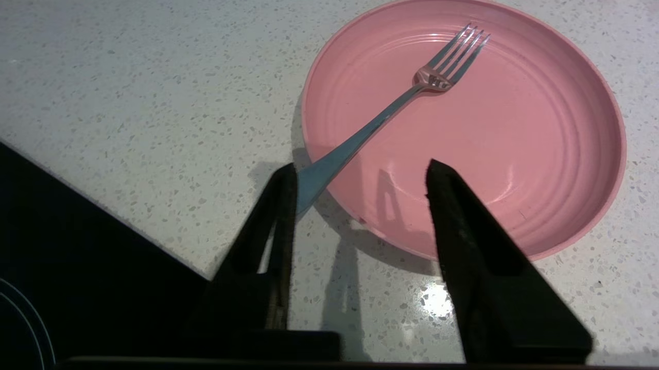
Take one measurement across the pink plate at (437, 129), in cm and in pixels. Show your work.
True size ≈ 19.1 cm
Edge pixels: (302, 129), (623, 129)
Apparent size = 623 - 302 = 321 px
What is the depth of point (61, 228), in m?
0.20
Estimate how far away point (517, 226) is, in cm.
19.5
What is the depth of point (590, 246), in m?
0.20
